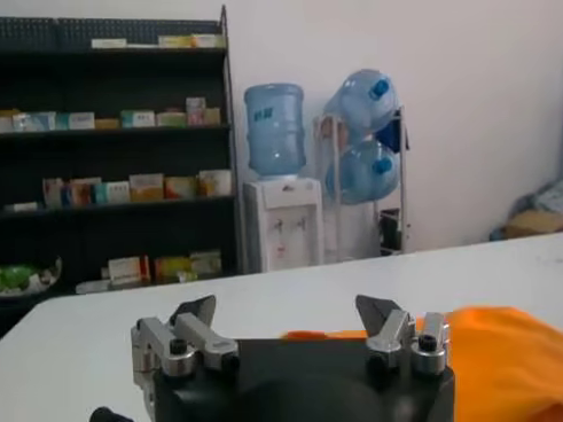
the spot at pixel x=380, y=187 z-depth:
168 centimeters.
sensor-to-spot at pixel x=231, y=314 distance:
51 centimeters.
the spot at pixel x=228, y=148 distance to camera:
183 centimeters.
farthest of the spot at pixel x=106, y=158 and the spot at pixel x=90, y=59:
The spot at pixel x=106, y=158.
the spot at pixel x=179, y=116 depth from viewpoint:
168 centimeters.
measured depth of the spot at pixel x=227, y=320:
49 centimeters.
point-to-point distance the spot at pixel x=179, y=116–the spot at pixel x=380, y=187:
95 centimeters.
